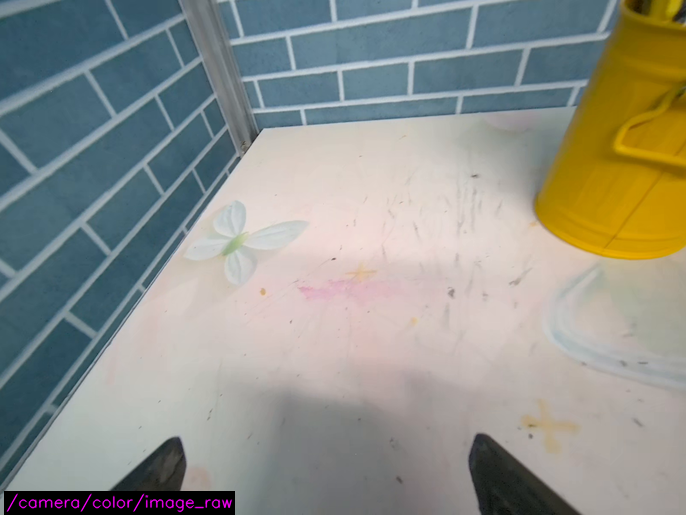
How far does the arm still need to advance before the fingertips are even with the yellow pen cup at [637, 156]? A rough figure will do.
roughly 96 mm
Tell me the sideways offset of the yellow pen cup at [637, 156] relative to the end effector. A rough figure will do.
160 mm to the right
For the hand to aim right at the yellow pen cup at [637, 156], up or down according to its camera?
up
